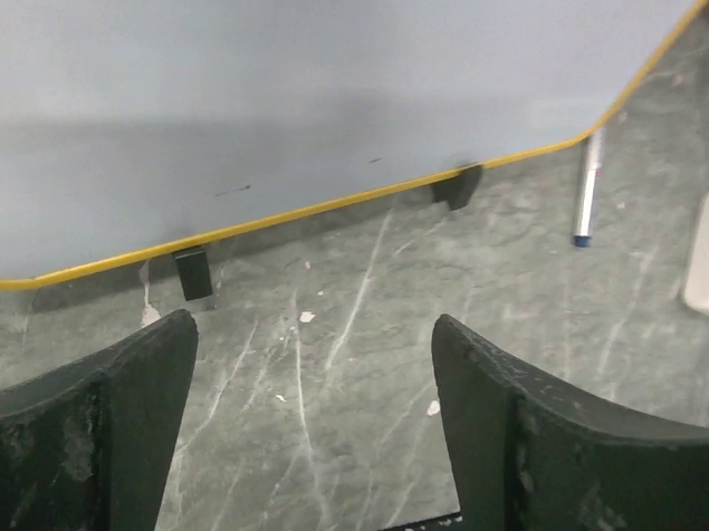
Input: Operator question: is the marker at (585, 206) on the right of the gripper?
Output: yes
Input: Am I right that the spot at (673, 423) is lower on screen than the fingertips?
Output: yes
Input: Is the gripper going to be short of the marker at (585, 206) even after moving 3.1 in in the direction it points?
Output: yes
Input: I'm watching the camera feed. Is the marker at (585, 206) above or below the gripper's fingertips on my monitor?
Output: above
